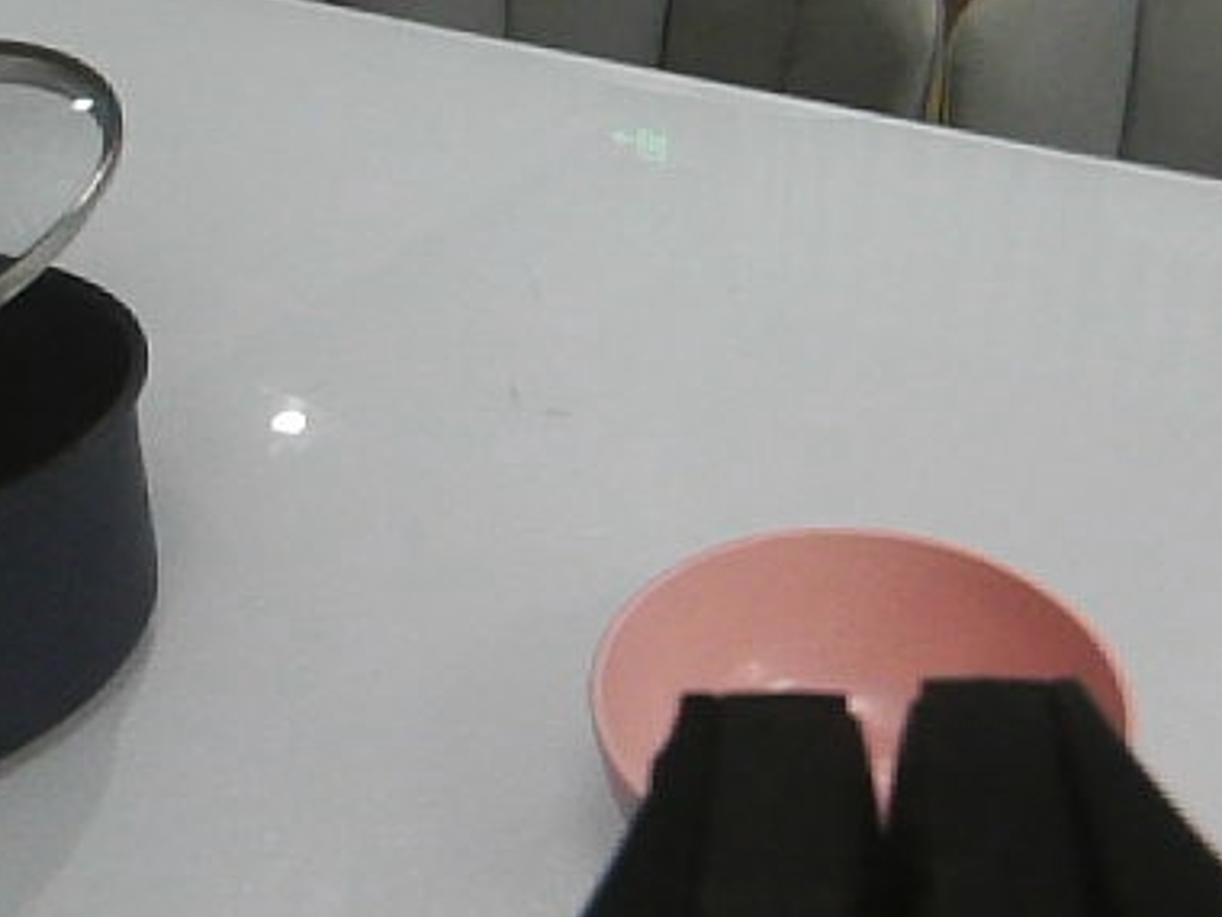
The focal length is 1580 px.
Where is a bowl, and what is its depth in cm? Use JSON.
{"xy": [863, 654], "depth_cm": 43.5}
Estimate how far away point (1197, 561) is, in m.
0.557
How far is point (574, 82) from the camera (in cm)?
94.2
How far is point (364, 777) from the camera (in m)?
0.432
